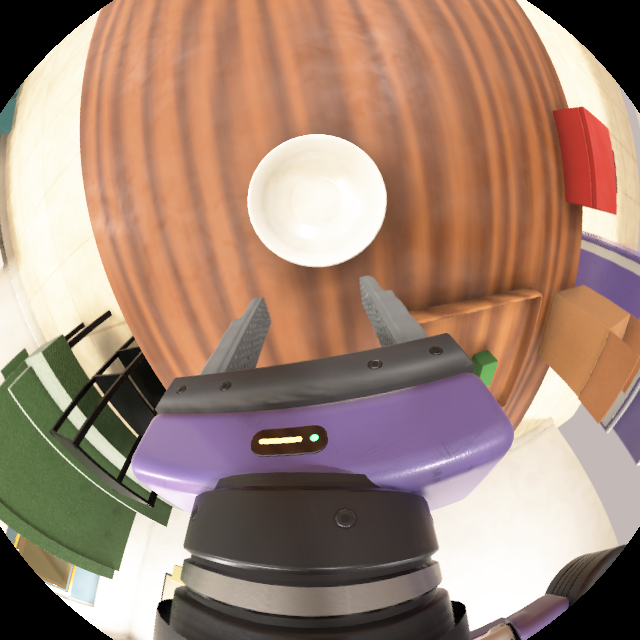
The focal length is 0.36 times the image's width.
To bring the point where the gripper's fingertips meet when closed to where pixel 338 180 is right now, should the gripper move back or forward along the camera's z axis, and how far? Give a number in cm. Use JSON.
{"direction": "back", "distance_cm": 2.0}

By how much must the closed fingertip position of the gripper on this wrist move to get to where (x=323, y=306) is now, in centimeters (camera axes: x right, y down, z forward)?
(0.9, 0.3, 4.3)

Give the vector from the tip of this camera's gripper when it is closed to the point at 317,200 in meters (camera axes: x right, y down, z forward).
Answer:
(0.003, -0.084, -0.010)

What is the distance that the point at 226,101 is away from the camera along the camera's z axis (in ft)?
0.421

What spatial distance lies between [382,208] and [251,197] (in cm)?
9.4

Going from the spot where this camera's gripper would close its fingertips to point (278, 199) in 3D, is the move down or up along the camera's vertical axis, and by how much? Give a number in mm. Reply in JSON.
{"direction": "up", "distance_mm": 83}

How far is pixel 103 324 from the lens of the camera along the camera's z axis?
1099 mm

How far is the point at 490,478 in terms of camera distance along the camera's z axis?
5.800 feet

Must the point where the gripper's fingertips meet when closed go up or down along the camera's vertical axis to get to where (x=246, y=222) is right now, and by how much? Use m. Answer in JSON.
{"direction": "up", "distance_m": 0.072}

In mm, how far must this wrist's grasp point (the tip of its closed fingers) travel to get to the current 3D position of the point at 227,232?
104

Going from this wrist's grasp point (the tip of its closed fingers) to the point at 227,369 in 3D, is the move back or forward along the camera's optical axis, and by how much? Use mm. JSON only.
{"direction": "back", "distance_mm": 83}

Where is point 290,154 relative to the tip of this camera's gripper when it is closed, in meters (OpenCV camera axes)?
(-0.017, -0.108, -0.045)

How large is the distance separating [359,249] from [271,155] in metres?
0.095

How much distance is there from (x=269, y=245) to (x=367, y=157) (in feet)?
0.316

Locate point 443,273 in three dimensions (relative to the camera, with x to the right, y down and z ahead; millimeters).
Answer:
(129, -49, 212)

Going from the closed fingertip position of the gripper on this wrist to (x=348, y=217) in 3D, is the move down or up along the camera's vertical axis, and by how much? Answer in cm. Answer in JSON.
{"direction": "up", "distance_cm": 7.0}

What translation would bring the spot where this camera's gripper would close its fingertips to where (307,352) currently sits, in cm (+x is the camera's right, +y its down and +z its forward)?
(-0.9, 5.2, 6.9)

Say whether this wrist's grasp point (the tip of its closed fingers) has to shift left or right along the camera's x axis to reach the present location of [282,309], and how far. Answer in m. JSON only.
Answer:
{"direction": "left", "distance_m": 0.032}

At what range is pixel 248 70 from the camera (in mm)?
113

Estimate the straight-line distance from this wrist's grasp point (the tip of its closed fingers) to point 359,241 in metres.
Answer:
0.059
